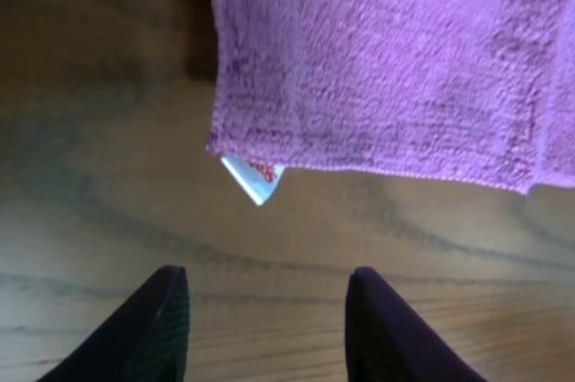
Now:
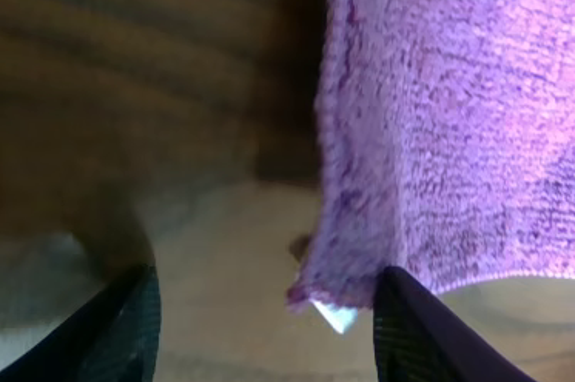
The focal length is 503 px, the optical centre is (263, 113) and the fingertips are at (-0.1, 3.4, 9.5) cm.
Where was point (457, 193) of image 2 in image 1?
[349, 102]
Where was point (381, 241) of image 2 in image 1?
[269, 102]
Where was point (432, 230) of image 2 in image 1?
[329, 127]
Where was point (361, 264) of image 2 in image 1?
[254, 117]
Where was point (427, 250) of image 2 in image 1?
[324, 138]
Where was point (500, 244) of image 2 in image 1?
[393, 148]
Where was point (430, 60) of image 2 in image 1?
out of view
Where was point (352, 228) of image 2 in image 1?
[242, 86]
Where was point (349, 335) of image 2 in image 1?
[268, 207]
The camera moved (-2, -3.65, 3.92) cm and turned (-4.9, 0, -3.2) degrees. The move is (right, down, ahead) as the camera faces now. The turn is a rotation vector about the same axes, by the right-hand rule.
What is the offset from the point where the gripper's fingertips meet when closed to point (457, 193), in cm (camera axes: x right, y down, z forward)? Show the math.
Match in image 1: (349, 102)
Lens distortion: small
Without the rotation = (349, 102) rotated by (4.9, 0, 3.2) degrees = (351, 64)
Disparity in y = 64 − 193 = -129 px
Pixels from centre = 64 − 113 = -49 px
Depth = (focal length × move down − pixels from centre × move ahead) / disparity = (503 × (-3.65) − (-49) × 3.92) / (-129) = (-1835.95 − (-192.08)) / (-129) = -1643.87 / (-129) = 12.7 cm
Right of the camera = (x − centre x) × depth / focal length = (457 − 263) × 12.7 / 503 = 4.9 cm
Down from the camera = (y − centre y) × depth / focal length = (193 − 113) × 12.7 / 503 = 2.0 cm
From the fingertips = (right, down, depth) − fingertips = (4.9, 2.0, 12.7) − (-0.1, 3.4, 9.5) = (5.0, -1.4, 3.2) cm
Would the fingertips close on that exact spot? no
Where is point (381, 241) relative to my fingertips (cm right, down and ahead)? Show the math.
Match in image 1: (269, 102)
Lens distortion: small
Without the rotation = (269, 102) rotated by (4.9, 0, 3.2) degrees = (271, 59)
Disparity in y = 59 − 241 = -182 px
Pixels from centre = 59 − 113 = -54 px
Depth = (focal length × move down − pixels from centre × move ahead) / disparity = (503 × (-3.65) − (-54) × 3.92) / (-182) = (-1835.95 − (-211.68)) / (-182) = -1624.27 / (-182) = 8.9 cm
Right of the camera = (x − centre x) × depth / focal length = (381 − 263) × 8.9 / 503 = 2.1 cm
Down from the camera = (y − centre y) × depth / focal length = (241 − 113) × 8.9 / 503 = 2.3 cm
From the fingertips = (right, down, depth) − fingertips = (2.1, 2.3, 8.9) − (-0.1, 3.4, 9.5) = (2.2, -1.1, -0.6) cm
Would the fingertips close on that exact spot? maybe
